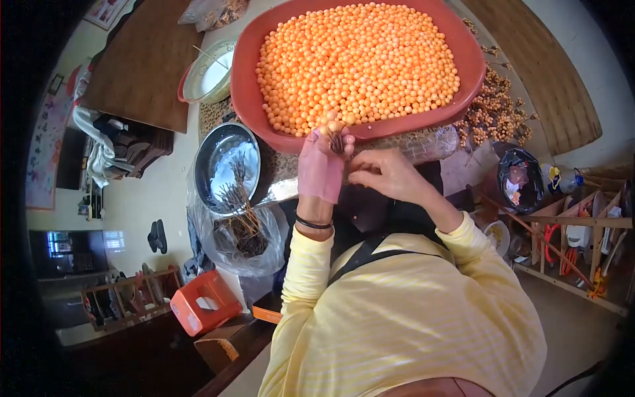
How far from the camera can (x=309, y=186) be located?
282mm

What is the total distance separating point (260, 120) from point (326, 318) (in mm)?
357

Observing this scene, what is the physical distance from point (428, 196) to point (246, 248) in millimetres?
816

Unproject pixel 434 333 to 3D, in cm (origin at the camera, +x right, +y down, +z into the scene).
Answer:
(9.8, 13.6, 15.5)

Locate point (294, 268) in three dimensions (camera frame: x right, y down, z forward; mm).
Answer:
(-72, 115, 320)

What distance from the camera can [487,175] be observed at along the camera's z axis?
72.2cm

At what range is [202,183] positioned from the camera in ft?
1.367

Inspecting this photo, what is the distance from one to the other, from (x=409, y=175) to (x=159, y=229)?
5.487ft

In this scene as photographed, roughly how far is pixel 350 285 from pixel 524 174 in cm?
77.3

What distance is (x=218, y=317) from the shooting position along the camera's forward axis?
83.4cm

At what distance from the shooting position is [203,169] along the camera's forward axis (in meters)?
0.421

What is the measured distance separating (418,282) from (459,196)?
71.0 cm

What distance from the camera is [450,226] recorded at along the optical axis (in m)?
0.299

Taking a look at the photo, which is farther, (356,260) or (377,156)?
(356,260)

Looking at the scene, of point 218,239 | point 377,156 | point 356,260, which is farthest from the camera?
point 218,239

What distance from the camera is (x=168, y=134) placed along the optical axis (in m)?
1.017

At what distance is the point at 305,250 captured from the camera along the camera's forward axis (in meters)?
0.305

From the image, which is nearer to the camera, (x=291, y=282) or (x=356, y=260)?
(x=291, y=282)

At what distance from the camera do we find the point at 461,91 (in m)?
0.314

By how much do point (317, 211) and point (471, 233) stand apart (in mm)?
264

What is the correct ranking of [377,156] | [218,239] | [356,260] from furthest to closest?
[218,239] > [356,260] > [377,156]

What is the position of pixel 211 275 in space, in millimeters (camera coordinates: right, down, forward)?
(-714, 435, 936)
